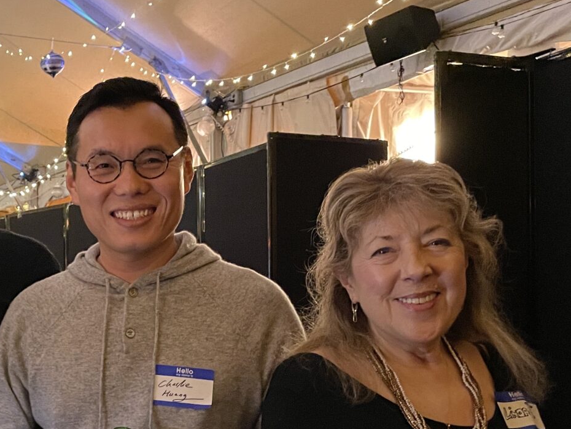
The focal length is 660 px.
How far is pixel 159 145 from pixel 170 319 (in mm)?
344

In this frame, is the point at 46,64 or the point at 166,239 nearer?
the point at 166,239

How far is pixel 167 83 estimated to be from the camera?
4.90 metres

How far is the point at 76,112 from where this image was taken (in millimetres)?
1344

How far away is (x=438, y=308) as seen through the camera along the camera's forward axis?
3.96 ft

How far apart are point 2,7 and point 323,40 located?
2.39m

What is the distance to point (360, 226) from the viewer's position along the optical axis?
1234 mm

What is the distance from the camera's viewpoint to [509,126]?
6.24 feet

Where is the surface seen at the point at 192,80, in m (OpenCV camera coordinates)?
(-0.67, -0.96, 4.73)

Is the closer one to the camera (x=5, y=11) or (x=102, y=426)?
(x=102, y=426)

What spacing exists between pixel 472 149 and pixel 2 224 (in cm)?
423

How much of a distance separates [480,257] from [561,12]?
73.5 inches

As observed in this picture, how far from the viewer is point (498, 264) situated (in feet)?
6.26

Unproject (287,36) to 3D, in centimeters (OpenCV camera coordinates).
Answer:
(1, -107, 398)

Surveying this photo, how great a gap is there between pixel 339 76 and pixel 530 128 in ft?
7.19

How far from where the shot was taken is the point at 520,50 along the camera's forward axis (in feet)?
9.82

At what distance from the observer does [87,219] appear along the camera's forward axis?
1.30 metres

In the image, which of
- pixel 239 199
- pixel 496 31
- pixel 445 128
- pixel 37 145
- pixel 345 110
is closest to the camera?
pixel 445 128

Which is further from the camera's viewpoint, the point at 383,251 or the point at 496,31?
the point at 496,31

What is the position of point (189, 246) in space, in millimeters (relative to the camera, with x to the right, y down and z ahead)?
(-203, 68, 1392)

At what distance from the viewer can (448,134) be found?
1797 millimetres

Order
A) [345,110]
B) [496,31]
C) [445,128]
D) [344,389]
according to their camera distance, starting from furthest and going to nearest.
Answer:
[345,110]
[496,31]
[445,128]
[344,389]

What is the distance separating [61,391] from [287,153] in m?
1.34
